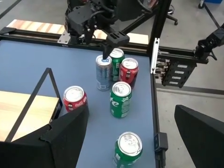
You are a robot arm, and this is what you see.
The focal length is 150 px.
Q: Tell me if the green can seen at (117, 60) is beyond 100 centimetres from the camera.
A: No.
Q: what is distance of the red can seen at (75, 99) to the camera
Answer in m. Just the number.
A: 0.407
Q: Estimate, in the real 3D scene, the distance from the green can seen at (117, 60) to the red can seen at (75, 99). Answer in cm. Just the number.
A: 20.8
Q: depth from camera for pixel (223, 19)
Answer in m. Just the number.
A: 2.842
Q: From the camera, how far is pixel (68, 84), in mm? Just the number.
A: 600
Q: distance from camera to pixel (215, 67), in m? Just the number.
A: 1.876
